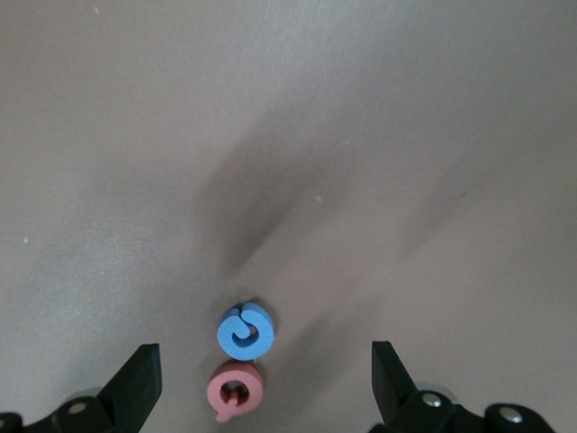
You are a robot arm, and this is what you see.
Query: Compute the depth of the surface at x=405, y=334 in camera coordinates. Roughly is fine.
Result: 9 inches
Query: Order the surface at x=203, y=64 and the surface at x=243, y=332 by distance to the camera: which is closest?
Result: the surface at x=203, y=64
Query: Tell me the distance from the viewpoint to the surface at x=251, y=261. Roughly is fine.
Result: 8 inches
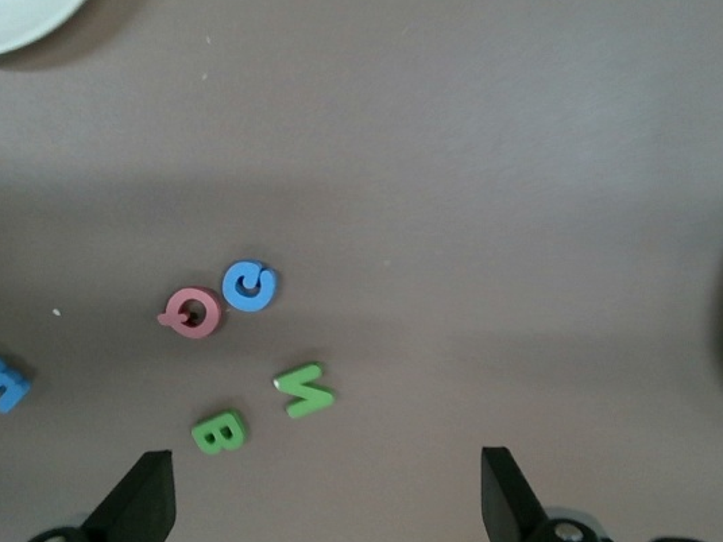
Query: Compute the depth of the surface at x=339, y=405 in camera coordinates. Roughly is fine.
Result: 14 inches
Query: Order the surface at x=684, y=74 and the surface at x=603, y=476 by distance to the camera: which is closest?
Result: the surface at x=684, y=74
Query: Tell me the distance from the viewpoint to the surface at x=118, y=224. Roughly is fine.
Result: 13 inches
